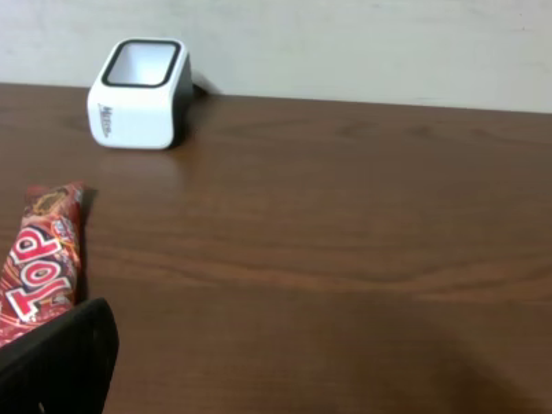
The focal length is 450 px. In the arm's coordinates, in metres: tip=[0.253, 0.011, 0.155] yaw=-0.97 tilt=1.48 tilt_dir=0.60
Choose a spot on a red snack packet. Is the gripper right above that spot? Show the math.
Red snack packet: pixel (43, 264)
Where the gripper would land: below the image
Gap right in the image ≈ -0.194 m
Gap up in the image ≈ 0.166 m
Image right, in the arm's axes = (cos(yaw), sin(yaw)) = (cos(-0.97), sin(-0.97)) = (0.565, -0.825)
Image up, in the arm's axes = (-sin(yaw), cos(yaw)) = (0.825, 0.565)
Move = gap right · image right + gap up · image up = -0.194 · (0.565, -0.825) + 0.166 · (0.825, 0.565) = (0.027, 0.254) m
Target = tip + move = (0.253, 0.011) + (0.027, 0.254) = (0.280, 0.265) m
Length of the move = √(0.027² + 0.254²) = 0.255 m
Lined up (within 0.02 m)? 0.255 ≥ 0.02, so no
